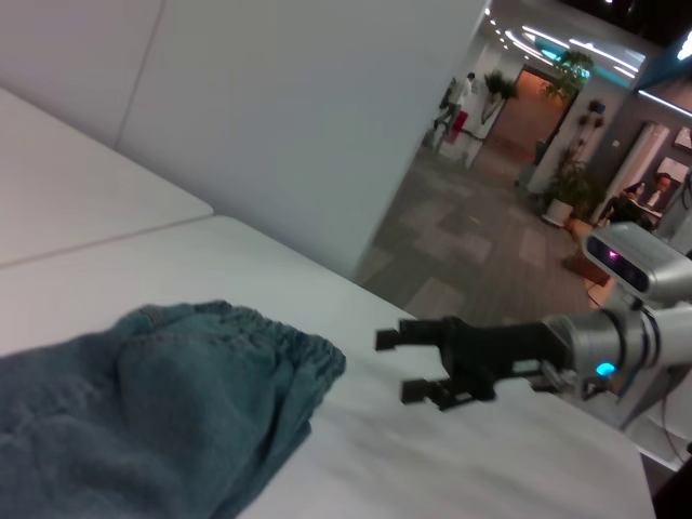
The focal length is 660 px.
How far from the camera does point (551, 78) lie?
4.51 metres

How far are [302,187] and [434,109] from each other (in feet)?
0.64

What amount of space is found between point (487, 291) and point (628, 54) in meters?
2.30

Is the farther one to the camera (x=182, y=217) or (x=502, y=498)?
(x=182, y=217)

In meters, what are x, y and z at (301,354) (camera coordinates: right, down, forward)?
(-0.027, 0.066, 0.478)

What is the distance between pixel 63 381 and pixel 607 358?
0.39m

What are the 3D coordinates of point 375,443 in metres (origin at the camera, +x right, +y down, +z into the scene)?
(0.029, 0.143, 0.520)

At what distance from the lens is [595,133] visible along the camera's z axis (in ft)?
14.68

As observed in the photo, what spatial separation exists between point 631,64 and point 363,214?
13.905 ft

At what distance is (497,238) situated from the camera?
4253 millimetres

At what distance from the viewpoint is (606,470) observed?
0.65 m

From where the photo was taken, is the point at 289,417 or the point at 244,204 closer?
the point at 289,417

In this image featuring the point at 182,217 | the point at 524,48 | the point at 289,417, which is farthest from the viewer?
the point at 524,48

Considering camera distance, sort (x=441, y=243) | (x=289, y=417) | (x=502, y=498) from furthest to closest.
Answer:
(x=441, y=243)
(x=502, y=498)
(x=289, y=417)

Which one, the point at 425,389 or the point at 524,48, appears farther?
the point at 524,48

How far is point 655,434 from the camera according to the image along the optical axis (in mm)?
2007

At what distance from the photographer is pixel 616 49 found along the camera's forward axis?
4.44 meters

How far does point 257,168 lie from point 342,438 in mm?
458

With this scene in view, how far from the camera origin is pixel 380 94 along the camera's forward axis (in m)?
0.80

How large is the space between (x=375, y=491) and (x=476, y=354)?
123 mm

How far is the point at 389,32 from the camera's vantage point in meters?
0.78

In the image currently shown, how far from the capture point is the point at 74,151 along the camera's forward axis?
2.741 feet

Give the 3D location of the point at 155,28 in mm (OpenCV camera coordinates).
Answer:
(-236, -302, 855)
